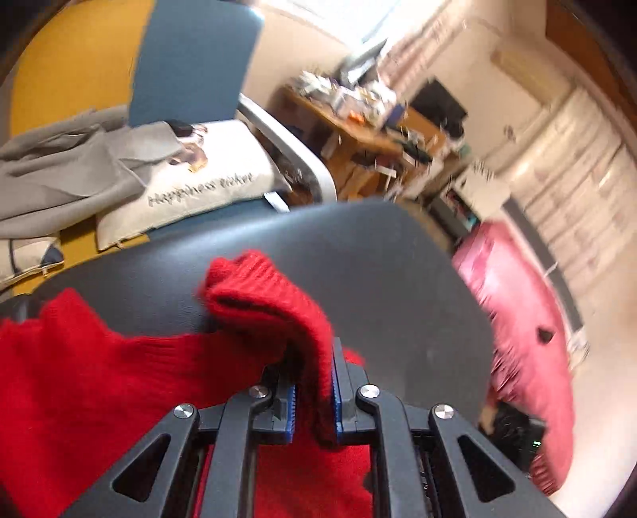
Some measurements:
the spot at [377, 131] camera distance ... 45.8 inches
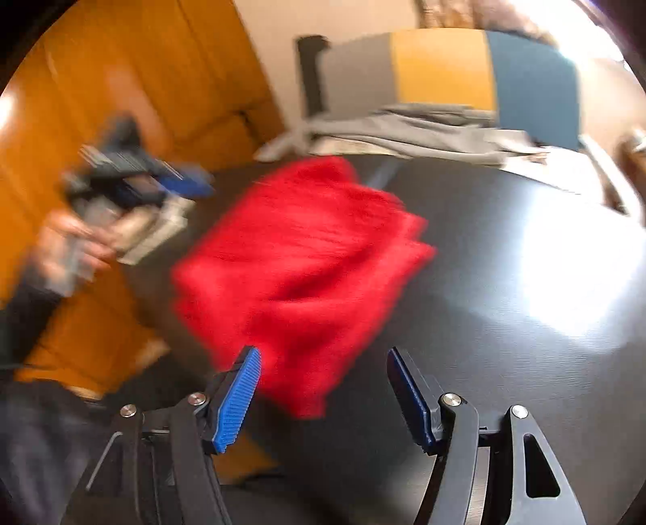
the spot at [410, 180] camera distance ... 14.3 inches
